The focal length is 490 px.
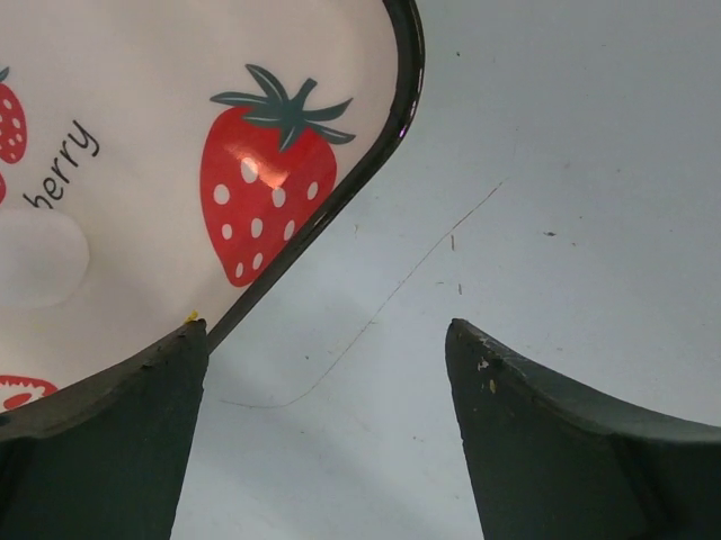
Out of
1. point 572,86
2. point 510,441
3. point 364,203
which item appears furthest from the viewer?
point 364,203

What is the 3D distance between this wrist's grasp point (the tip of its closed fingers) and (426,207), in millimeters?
65

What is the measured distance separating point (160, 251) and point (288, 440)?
0.11m

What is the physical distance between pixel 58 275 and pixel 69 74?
0.312 ft

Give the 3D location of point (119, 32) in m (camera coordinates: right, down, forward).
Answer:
(-0.093, -0.093, 0.182)

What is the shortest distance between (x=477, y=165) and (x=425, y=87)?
3.3 centimetres

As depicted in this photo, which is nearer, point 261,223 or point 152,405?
point 152,405

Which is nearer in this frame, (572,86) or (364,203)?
(572,86)

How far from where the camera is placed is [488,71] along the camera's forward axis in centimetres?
16.4

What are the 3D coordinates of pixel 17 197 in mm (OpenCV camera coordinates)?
(-162, -34, 218)

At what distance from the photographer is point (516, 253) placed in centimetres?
18.3

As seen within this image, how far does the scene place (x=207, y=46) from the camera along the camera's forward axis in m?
0.18

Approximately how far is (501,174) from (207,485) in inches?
8.61

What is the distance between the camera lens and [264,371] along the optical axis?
0.23 metres

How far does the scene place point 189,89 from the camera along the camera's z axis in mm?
184

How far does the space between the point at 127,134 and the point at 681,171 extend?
0.673 ft

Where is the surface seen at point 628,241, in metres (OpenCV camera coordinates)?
(0.093, -0.010, 0.174)

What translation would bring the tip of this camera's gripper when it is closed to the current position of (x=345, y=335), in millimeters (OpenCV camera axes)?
(4, 9, 61)

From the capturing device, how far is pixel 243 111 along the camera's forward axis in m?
0.18

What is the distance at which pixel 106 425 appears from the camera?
7.9cm

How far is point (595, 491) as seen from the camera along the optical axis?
67mm

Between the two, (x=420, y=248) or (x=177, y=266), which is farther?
(x=177, y=266)

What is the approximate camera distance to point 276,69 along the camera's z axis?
6.91 inches

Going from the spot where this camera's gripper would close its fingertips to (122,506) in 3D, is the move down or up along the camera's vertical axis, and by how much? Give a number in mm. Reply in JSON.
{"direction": "down", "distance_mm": 24}

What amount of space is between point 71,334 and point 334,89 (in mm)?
183

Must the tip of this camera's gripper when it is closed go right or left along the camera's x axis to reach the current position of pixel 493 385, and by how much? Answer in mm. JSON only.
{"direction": "right", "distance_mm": 40}

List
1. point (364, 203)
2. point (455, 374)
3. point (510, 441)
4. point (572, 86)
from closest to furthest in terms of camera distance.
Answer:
point (510, 441) < point (455, 374) < point (572, 86) < point (364, 203)
